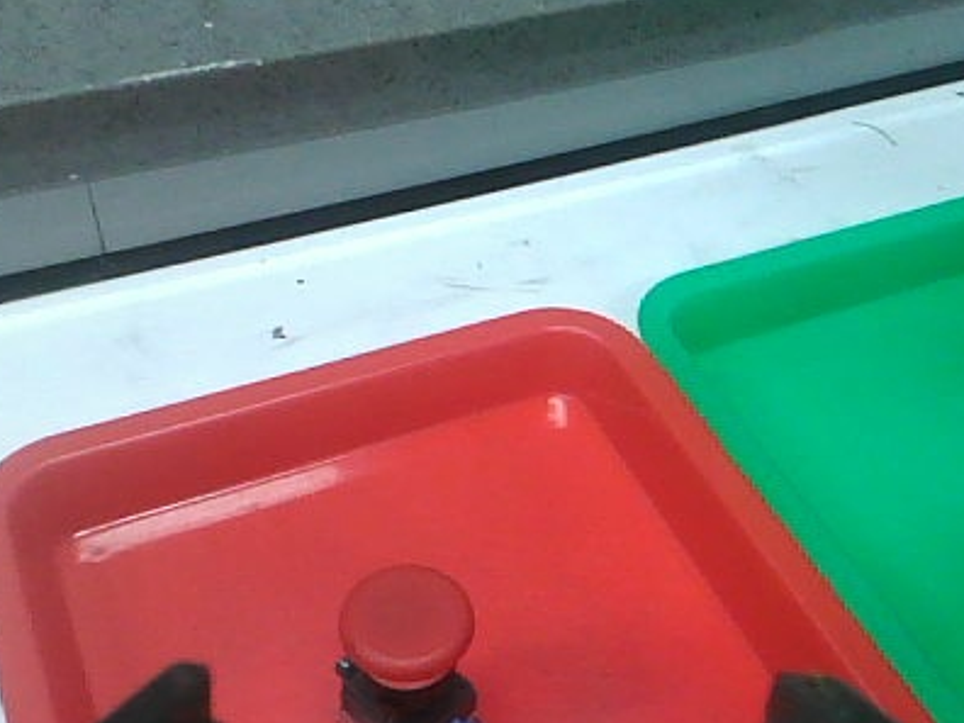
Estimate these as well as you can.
> width of the red cap? I need it in cm.
approximately 3.7 cm
> How far away from the viewer does the red cap sit? I need it in cm.
approximately 33.3 cm
> Taking depth into account, what's the distance between the red cap at <407, 624> and the green tray at <884, 368>? I need it in cm.
approximately 28.8 cm
> How far off is the green tray from whoever took this picture? I need it in cm.
approximately 52.7 cm
